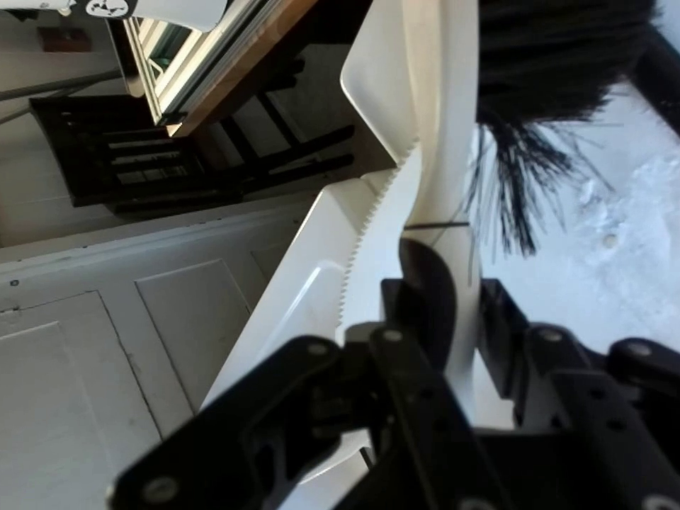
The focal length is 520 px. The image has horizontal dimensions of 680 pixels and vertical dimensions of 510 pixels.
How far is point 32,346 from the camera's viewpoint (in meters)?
1.127

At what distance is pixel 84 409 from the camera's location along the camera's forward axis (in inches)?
43.03

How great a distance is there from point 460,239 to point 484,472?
0.084 metres

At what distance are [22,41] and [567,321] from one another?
1.794 meters

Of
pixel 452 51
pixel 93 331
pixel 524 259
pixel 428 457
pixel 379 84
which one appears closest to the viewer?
pixel 428 457

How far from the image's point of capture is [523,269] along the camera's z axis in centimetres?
27.1

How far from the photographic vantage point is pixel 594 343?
0.250m

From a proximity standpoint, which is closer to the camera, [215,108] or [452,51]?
[452,51]

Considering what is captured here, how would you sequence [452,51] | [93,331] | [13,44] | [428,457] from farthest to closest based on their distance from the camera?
1. [13,44]
2. [93,331]
3. [452,51]
4. [428,457]

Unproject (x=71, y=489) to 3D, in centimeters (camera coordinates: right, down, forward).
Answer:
(-51.8, 45.3, 100.9)

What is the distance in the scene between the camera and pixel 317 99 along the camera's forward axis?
1704mm

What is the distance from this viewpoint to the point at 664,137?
0.677 ft

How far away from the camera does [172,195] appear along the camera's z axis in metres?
1.380

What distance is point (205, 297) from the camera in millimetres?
1360

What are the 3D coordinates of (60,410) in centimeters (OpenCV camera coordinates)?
(-57.6, 32.1, 107.7)

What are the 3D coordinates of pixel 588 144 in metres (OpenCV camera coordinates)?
(0.111, -0.049, 0.231)

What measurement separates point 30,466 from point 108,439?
140 mm

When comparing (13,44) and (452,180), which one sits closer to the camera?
(452,180)

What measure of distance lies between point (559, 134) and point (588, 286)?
73 mm

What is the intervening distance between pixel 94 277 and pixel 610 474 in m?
1.350

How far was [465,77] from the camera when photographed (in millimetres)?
141

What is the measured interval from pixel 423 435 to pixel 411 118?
10.19 inches

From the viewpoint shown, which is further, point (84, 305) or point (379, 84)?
point (84, 305)
